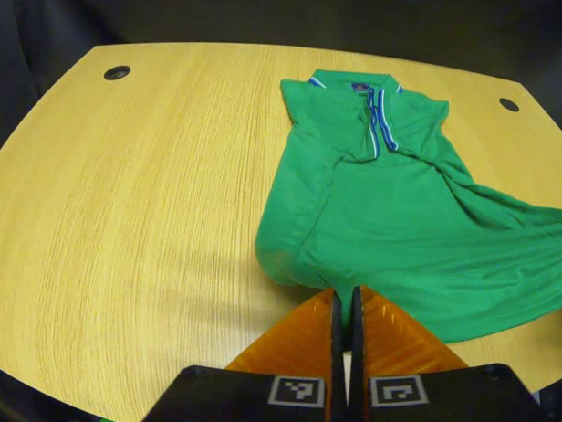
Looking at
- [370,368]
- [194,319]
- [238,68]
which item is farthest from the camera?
[238,68]

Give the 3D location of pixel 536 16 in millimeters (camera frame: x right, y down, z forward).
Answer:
(509, -466, 295)

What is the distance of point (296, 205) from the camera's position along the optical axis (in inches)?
11.46

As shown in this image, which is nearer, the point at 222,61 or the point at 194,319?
the point at 194,319

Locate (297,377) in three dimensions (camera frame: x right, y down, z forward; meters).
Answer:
(0.001, 0.054, 0.071)

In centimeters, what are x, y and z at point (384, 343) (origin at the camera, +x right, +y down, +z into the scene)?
(3.4, 5.6, 9.2)

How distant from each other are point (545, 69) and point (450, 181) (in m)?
0.502

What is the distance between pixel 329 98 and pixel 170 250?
310mm

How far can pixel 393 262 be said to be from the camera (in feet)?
0.817

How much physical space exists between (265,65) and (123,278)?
0.428 meters

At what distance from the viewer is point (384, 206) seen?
0.959 feet

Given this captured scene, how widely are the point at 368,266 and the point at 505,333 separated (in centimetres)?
17.5

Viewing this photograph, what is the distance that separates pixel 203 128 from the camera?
367 millimetres

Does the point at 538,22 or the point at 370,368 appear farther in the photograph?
the point at 538,22

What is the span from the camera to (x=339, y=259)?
0.254 meters

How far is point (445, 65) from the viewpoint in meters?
0.498

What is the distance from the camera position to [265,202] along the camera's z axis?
0.310 meters

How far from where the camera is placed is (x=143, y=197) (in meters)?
0.315

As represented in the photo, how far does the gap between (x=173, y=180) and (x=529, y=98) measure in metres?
0.792

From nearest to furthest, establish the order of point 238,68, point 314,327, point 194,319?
point 314,327 < point 194,319 < point 238,68

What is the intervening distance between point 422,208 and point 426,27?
45.7 centimetres

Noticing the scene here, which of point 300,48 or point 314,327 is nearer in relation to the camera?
point 314,327

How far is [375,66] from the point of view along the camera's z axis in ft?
1.546
